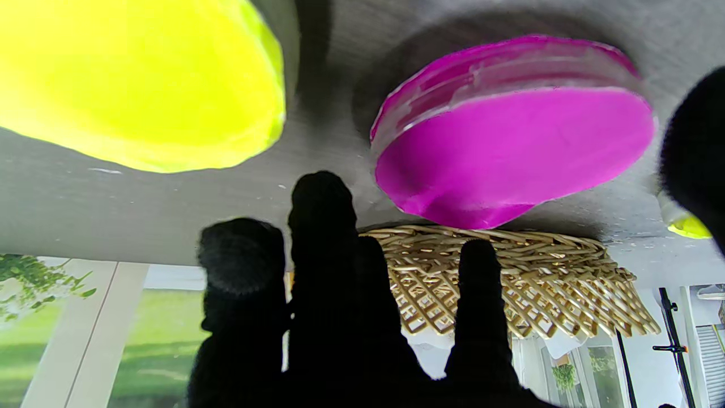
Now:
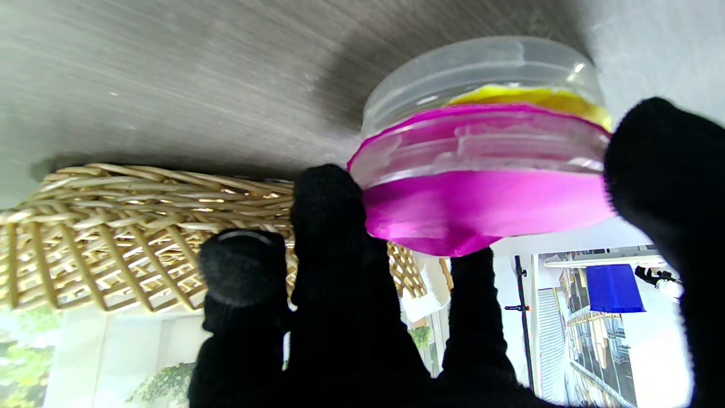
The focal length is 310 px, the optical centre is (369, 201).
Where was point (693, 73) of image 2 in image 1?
out of view
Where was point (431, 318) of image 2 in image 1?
[572, 355]
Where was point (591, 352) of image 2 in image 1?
out of view
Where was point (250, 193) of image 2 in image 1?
[512, 241]
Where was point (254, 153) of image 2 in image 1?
[539, 211]
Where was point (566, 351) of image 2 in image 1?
out of view
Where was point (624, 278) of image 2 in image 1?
out of view
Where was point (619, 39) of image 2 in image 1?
out of view
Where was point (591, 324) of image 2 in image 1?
out of view
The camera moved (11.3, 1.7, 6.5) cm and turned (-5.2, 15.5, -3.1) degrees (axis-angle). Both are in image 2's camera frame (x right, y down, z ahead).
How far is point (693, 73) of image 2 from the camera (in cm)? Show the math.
In image 1: out of view, so can't triangulate
Depth ≈ 10.3 cm
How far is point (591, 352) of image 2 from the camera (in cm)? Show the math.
In image 1: out of view, so can't triangulate
Depth ≈ 219.2 cm
